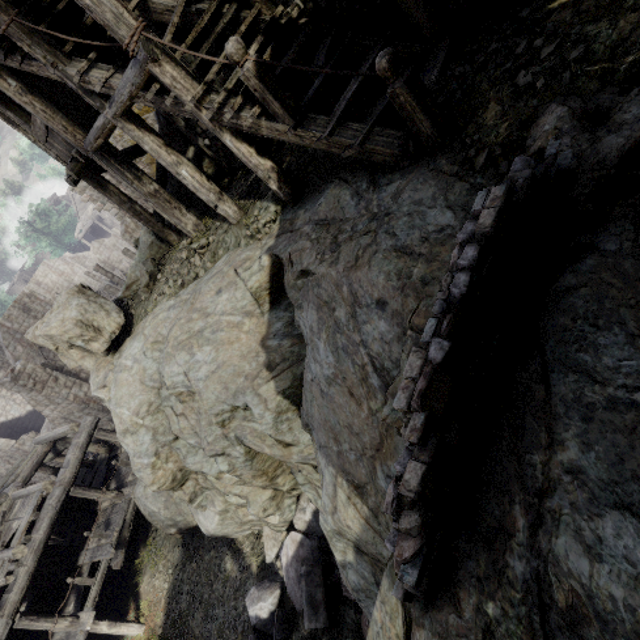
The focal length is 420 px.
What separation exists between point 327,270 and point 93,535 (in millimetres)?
15485

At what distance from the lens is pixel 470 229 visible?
117 inches

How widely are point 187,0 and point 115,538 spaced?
55.0ft

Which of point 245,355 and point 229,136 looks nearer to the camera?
point 229,136

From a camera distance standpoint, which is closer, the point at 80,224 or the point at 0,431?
the point at 0,431

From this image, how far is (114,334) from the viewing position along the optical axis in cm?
1245

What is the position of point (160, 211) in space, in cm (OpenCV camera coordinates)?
(-404, -273, 1146)

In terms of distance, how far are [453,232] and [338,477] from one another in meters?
3.32

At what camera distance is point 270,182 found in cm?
794

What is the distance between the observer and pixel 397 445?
4339 mm

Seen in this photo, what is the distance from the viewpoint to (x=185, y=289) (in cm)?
1102

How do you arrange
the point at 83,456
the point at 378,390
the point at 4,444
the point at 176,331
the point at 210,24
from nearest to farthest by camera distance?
the point at 378,390 → the point at 210,24 → the point at 176,331 → the point at 83,456 → the point at 4,444

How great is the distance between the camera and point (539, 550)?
2265mm

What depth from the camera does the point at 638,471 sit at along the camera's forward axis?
6.92 ft

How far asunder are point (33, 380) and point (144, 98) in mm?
19063

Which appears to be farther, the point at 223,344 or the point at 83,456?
the point at 83,456

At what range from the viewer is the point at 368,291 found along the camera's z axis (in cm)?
500

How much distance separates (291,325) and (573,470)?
5983 millimetres

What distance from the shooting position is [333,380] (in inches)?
218

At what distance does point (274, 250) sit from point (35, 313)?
3211 cm

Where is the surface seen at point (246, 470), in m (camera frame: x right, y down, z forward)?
(-1.61, 3.40, 9.32)

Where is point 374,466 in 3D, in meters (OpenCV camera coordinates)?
(0.65, 1.71, 4.68)

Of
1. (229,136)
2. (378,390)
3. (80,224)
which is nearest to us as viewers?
(378,390)
